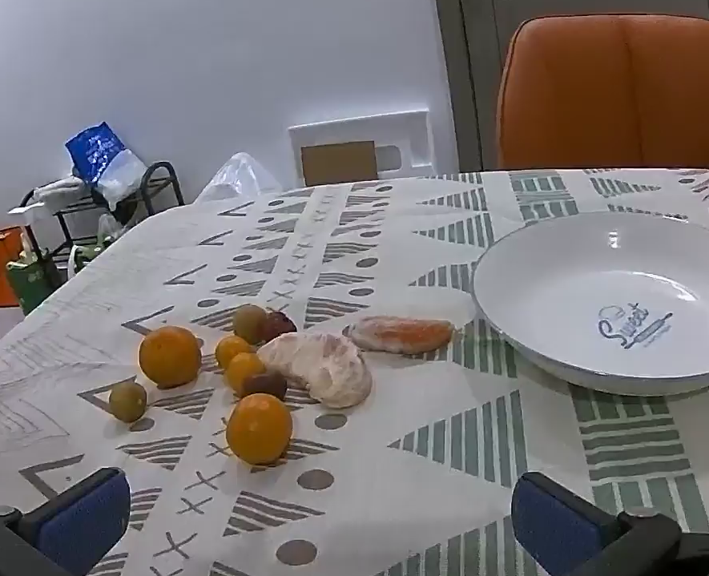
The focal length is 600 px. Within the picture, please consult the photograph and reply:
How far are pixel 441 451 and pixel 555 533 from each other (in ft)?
0.64

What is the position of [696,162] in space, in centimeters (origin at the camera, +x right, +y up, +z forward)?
(52.7, 20.1, 80.1)

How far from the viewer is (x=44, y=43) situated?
6.283 ft

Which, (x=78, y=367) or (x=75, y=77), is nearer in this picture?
(x=78, y=367)

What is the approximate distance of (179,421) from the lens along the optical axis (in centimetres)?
35.8

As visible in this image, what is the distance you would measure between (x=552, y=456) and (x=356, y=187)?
455 mm

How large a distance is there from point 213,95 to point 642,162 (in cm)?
148.9

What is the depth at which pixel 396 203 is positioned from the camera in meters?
0.61

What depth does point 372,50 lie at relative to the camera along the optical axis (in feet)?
5.74

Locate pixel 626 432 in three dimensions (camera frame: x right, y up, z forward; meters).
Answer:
(0.145, -0.074, 0.288)

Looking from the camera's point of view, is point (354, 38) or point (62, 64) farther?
point (62, 64)

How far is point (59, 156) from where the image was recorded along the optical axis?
7.029 ft

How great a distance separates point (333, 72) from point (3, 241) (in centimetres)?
152.7

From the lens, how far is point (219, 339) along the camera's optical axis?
17.25 inches

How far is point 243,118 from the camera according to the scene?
1.94 metres

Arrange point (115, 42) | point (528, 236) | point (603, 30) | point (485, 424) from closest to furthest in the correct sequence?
point (485, 424) < point (528, 236) < point (603, 30) < point (115, 42)

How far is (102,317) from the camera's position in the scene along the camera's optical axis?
49.8cm

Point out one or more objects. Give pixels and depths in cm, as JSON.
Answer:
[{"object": "peeled segment", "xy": [401, 334], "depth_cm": 37.8}, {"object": "orange chair", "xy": [642, 96], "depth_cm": 81.1}, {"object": "empty white bowl", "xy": [541, 276], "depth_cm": 41.0}]
